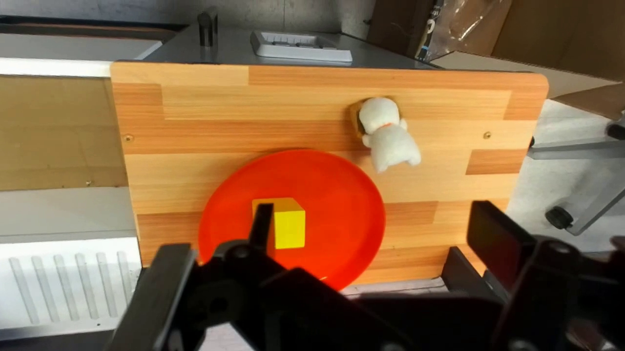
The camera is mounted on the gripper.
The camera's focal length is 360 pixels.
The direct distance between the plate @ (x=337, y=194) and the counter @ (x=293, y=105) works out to 10.2 centimetres.
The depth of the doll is 32.1 centimetres.
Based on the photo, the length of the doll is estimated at 6.6 centimetres.
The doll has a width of 4.6 centimetres.
